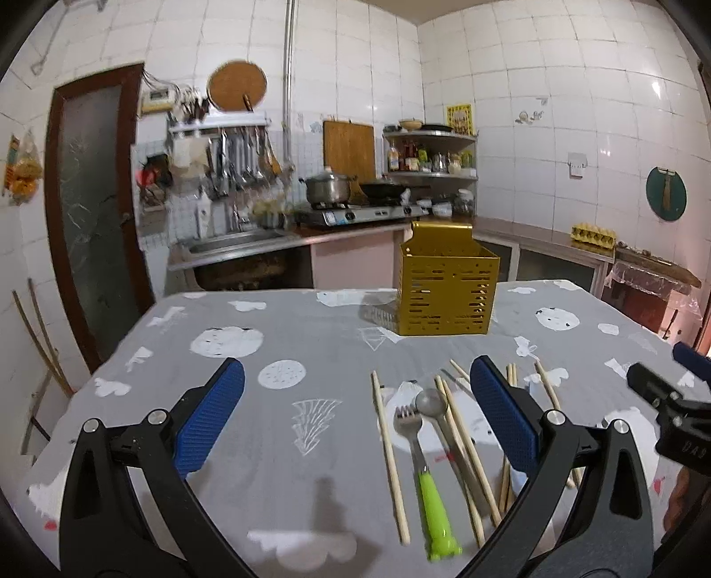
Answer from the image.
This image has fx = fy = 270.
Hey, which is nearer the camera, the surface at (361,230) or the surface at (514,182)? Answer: The surface at (361,230) is closest.
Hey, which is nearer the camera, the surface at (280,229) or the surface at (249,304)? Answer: The surface at (249,304) is closest.
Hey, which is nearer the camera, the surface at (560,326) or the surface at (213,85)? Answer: The surface at (560,326) is closest.
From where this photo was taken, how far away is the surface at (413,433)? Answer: Close to 0.239 meters.
